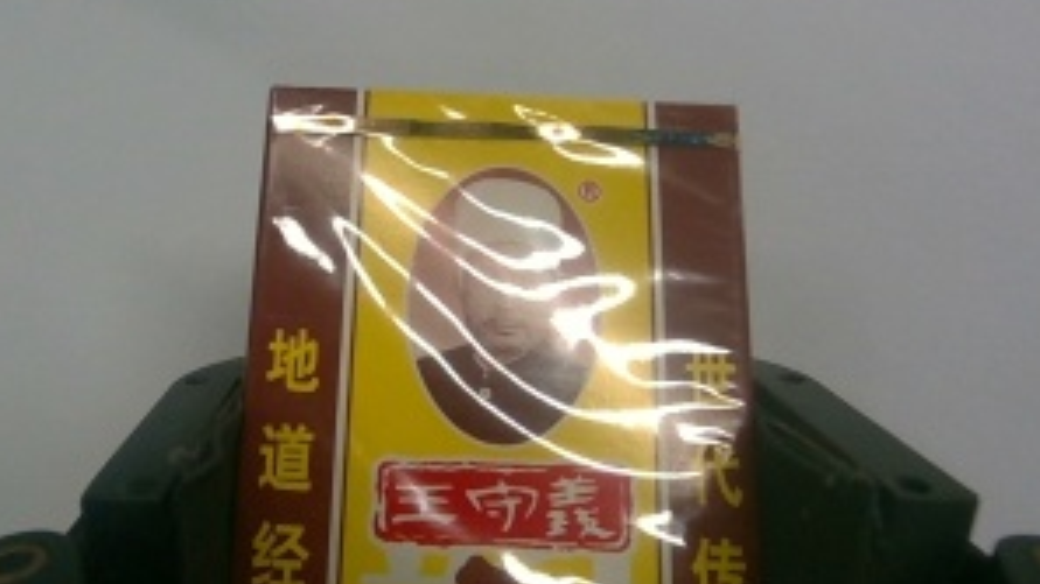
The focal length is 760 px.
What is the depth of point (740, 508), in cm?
8.3
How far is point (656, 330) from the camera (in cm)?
8.7
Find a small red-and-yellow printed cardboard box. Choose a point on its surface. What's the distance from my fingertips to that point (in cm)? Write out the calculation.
Where the fingertips would meet: pixel (479, 410), depth ≈ 11.2 cm
Small red-and-yellow printed cardboard box: pixel (495, 578), depth ≈ 8.1 cm
Ahead = object depth − fingertip depth = 8.1 − 11.2 = -3.1 cm
Right of the fingertips ≈ -0.1 cm
Down from the fingertips ≈ 1.6 cm
Distance = √(ahead² + right² + down²) = √((-3.1)² + (-0.1)² + 1.6²) = 3.5 cm
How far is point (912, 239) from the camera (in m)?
0.165
